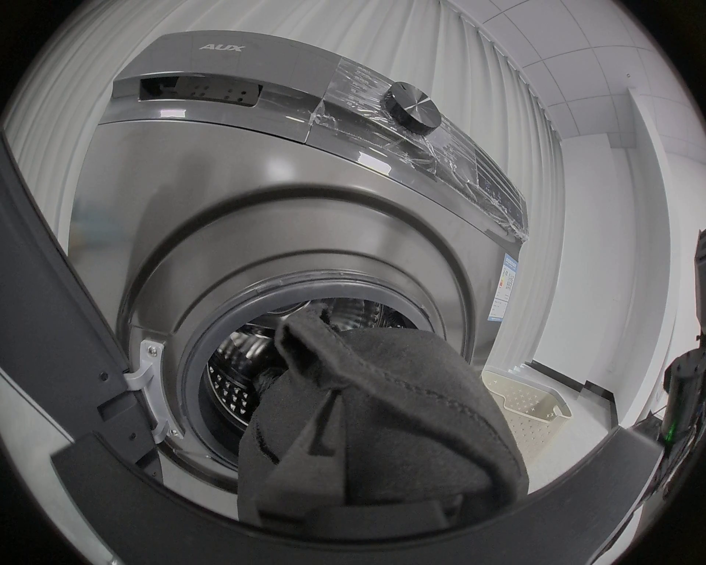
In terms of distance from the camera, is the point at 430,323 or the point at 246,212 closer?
the point at 246,212

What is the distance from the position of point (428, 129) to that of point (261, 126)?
143 millimetres

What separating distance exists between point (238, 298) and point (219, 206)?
71 millimetres

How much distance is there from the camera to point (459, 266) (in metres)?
0.211

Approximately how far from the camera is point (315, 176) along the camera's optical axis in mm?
134

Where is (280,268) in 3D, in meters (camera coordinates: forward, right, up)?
(0.147, -0.057, 0.011)

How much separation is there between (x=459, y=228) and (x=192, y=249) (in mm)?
258

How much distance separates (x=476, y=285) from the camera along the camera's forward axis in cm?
23.2

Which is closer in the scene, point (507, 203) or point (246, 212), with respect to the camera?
point (246, 212)

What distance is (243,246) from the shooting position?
132 millimetres

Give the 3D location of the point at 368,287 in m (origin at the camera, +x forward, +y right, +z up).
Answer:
(0.173, 0.015, -0.005)

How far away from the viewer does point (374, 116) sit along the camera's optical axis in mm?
129

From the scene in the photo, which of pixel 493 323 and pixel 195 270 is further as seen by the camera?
pixel 493 323

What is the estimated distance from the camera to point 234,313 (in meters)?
0.137

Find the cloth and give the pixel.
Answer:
(389,420)

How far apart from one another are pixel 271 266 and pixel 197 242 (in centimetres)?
6.1

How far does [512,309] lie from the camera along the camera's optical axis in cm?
105.9

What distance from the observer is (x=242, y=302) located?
0.455 ft
